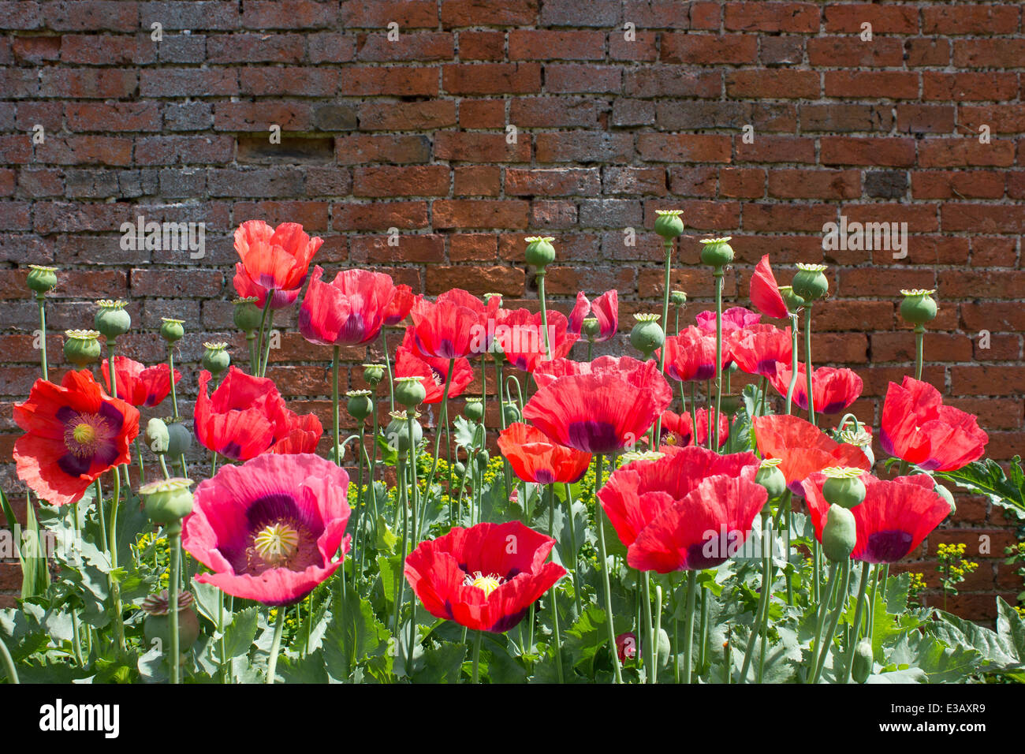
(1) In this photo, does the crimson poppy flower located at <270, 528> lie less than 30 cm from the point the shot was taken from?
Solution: No
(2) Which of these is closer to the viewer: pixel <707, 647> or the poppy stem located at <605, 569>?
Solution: poppy stem located at <605, 569>
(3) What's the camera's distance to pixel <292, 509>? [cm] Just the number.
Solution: 70.8
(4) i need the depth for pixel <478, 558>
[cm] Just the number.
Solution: 79.7
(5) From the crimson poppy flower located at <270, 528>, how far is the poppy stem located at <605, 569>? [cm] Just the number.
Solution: 22.7
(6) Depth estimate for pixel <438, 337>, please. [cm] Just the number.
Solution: 96.5
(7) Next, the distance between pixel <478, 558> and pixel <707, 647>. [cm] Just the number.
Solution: 23.9
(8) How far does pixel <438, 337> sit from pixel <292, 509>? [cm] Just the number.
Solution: 29.5
